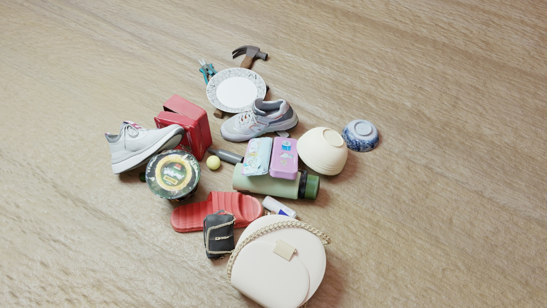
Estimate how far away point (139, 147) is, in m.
1.021
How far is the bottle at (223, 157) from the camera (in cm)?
114.5
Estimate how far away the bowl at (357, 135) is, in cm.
117.1
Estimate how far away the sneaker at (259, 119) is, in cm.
114.9
